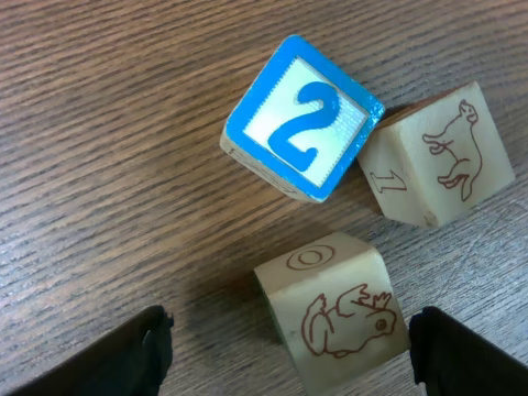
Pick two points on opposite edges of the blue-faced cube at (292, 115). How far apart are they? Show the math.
Actual span ≈ 3.0 cm
Edge pixels: (250, 86), (354, 159)
Span in pixels = √((354 - 250)² + (159 - 86)²) = 127 px
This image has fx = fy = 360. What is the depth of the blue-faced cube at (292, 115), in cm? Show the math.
Depth = focal length × actual span / span in pixels = 360 × 3.0 / 127 = 8.5 cm
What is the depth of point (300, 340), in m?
0.085
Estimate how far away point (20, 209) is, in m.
0.097
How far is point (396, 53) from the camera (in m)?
0.121
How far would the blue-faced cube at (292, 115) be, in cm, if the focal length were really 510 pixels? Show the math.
Depth = focal length × actual span / span in pixels = 510 × 3.0 / 127 = 12.0 cm
